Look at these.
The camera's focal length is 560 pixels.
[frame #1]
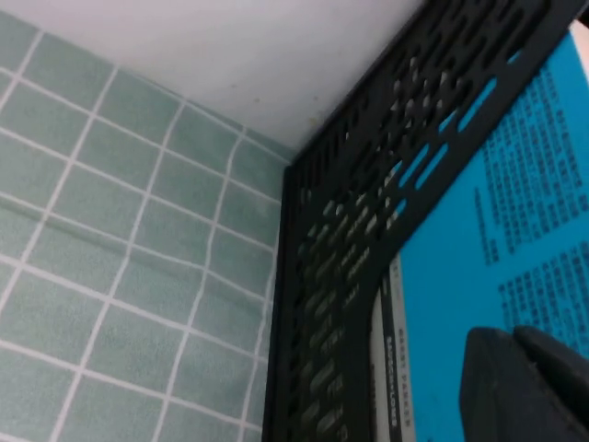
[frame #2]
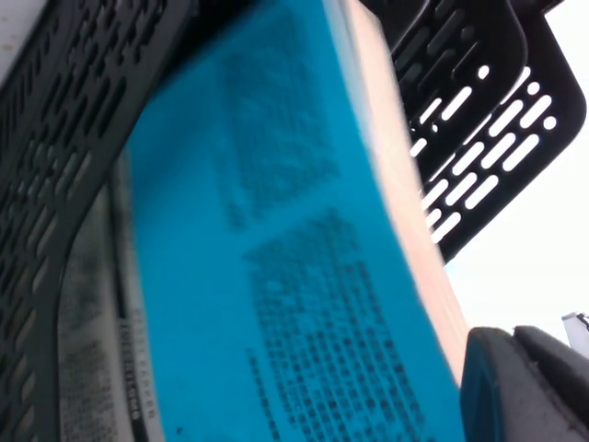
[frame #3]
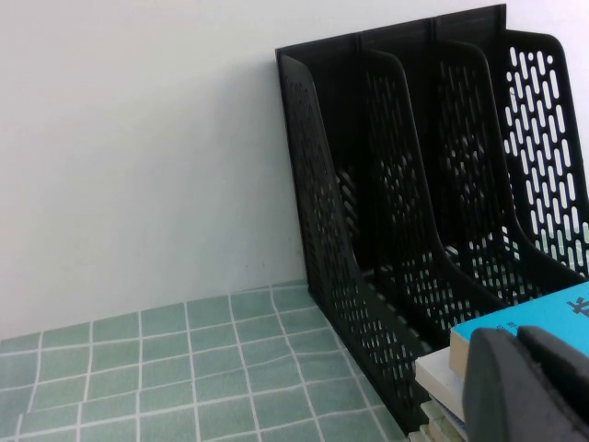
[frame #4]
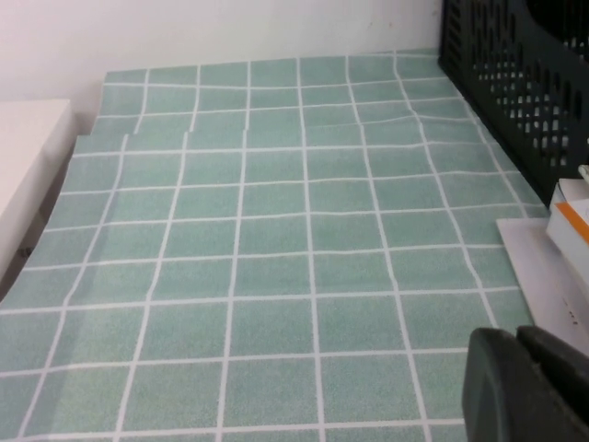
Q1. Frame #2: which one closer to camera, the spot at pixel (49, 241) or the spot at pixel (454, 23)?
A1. spot at pixel (49, 241)

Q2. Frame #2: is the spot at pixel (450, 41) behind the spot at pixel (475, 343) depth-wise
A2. yes

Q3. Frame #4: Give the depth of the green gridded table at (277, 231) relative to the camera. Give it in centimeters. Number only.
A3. 37.7

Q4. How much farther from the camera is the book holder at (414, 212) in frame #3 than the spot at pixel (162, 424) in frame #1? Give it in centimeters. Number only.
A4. 22.2

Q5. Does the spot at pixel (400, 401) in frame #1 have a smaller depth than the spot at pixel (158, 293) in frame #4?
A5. yes

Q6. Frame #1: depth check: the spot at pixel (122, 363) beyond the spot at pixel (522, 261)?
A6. yes

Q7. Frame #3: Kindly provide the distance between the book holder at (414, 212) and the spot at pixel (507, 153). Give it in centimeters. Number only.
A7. 17.0

